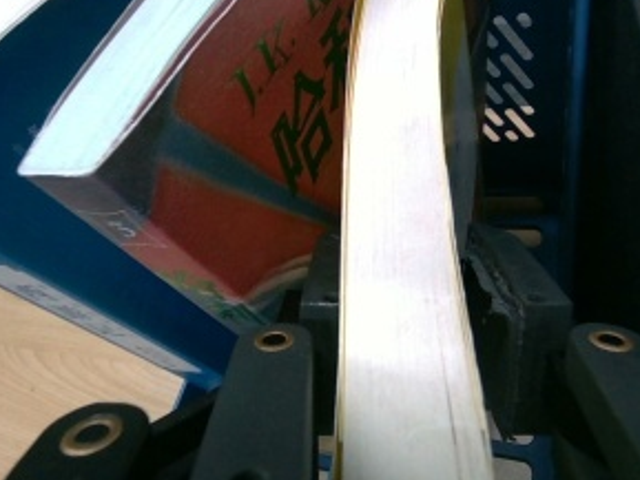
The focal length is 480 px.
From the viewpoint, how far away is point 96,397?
1.202 feet

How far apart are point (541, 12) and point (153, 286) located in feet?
0.650

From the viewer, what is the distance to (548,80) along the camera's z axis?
23.4cm

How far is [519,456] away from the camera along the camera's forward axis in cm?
23.7

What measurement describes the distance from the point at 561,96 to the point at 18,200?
23.9 centimetres

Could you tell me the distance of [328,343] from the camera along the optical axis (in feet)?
0.244

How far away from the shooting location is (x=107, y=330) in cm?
16.0

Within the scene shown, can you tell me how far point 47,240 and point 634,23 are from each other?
0.143m

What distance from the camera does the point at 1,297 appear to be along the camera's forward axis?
468mm

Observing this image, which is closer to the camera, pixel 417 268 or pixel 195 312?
pixel 417 268

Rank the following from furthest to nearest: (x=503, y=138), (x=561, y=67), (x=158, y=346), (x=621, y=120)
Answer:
(x=503, y=138)
(x=561, y=67)
(x=158, y=346)
(x=621, y=120)

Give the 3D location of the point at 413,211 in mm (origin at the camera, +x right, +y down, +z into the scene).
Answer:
(14, -4, 72)

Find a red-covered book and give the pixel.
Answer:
[269,111]

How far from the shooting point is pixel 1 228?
4.55 inches

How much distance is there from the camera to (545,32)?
21.3cm

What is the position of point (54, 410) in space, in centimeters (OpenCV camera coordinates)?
(-19.3, 12.5, 37.5)

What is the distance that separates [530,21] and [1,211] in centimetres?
21.6

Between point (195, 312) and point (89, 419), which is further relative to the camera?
point (195, 312)
